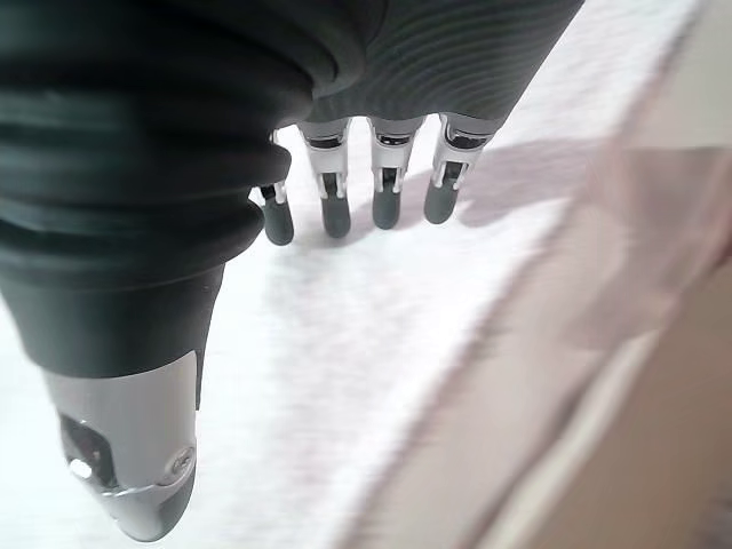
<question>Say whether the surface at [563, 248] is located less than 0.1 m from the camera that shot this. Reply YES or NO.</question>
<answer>NO.</answer>
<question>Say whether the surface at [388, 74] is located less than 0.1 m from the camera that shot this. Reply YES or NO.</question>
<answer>YES.</answer>
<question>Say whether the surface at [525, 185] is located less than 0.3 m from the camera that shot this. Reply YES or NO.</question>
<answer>YES.</answer>
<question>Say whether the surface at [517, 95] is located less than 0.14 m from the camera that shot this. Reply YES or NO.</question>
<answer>YES.</answer>
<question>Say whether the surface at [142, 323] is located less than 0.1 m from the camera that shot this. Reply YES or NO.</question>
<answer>YES.</answer>
